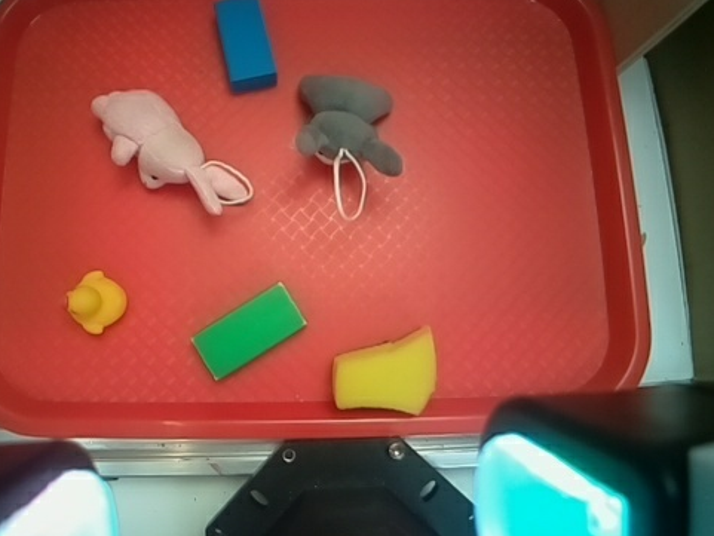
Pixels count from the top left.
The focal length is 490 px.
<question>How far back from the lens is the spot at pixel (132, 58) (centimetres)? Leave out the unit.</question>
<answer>29.5</answer>
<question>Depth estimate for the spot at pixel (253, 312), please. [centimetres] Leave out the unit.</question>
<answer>27.3</answer>
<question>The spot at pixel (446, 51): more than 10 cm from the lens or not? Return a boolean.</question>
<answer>true</answer>
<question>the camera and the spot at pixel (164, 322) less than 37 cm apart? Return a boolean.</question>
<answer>true</answer>
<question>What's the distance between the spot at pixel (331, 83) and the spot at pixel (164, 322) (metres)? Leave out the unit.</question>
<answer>0.171</answer>
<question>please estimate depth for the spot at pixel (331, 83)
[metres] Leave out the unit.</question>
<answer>0.282</answer>
